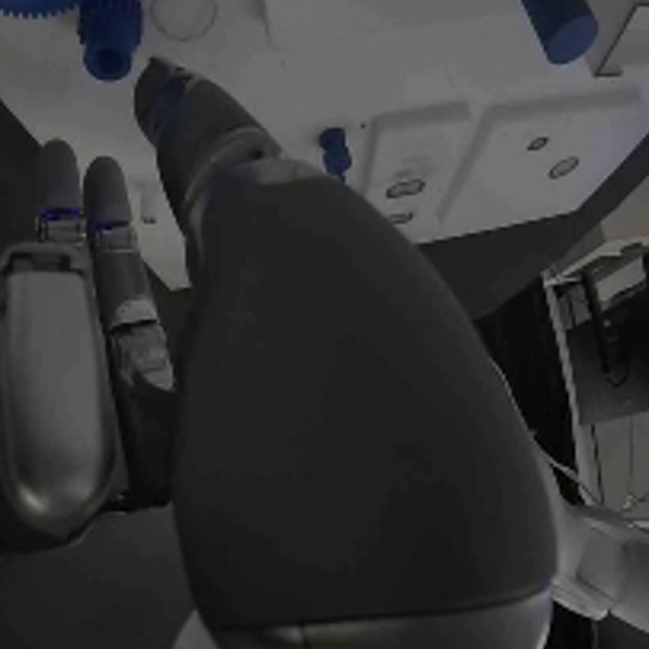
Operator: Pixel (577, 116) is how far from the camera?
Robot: 22.0 centimeters
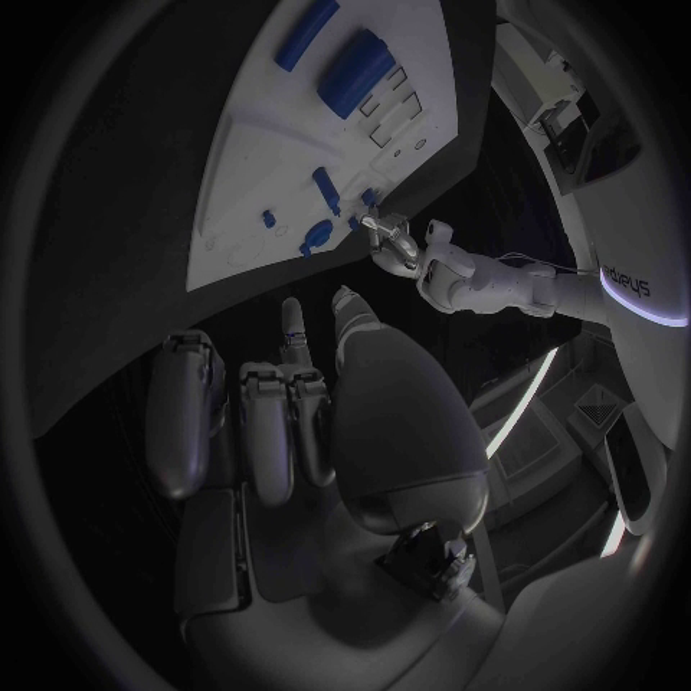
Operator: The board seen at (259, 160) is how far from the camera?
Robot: 11.7 centimeters
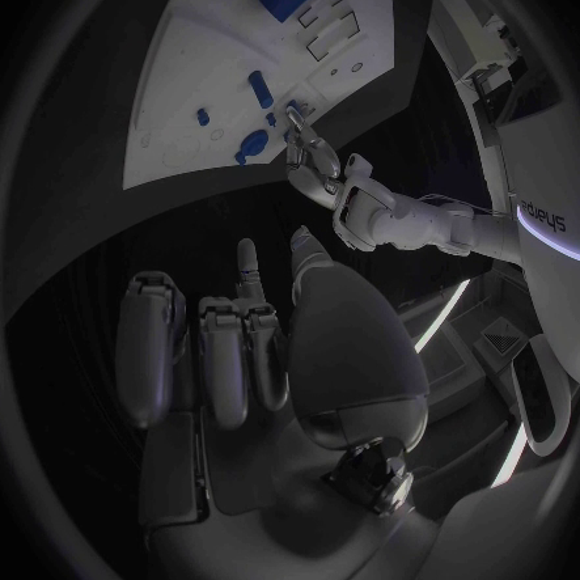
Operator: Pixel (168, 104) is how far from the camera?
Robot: 10.6 centimeters
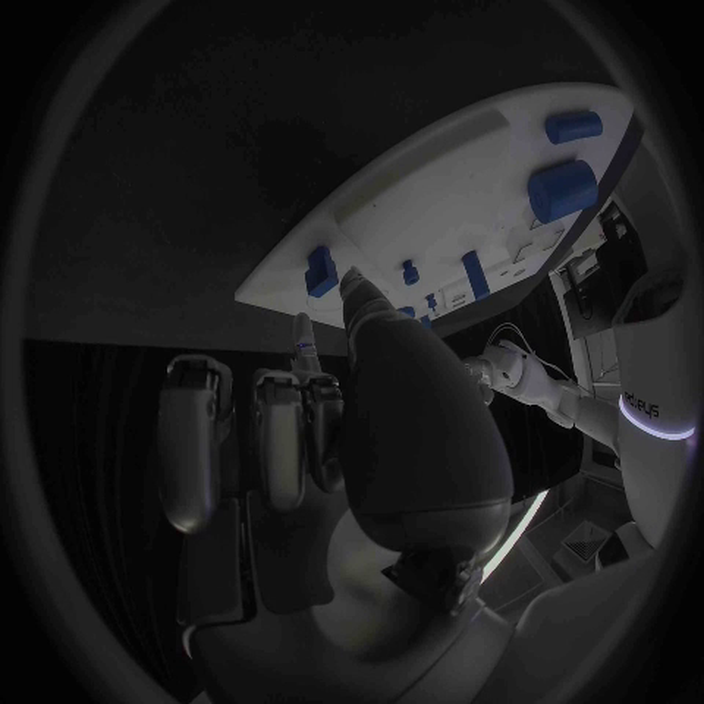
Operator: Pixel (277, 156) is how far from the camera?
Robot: 7.8 centimeters
